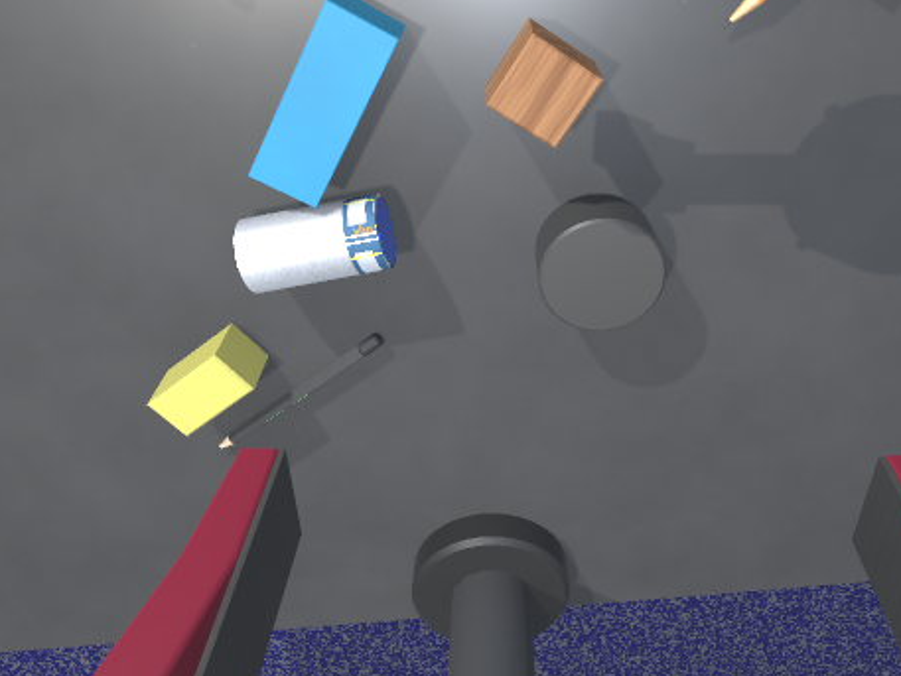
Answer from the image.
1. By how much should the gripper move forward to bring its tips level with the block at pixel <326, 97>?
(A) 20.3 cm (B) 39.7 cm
A
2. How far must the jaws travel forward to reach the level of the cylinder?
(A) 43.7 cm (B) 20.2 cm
B
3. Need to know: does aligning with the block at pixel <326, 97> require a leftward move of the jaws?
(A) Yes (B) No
A
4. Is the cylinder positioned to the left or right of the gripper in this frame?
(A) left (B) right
B
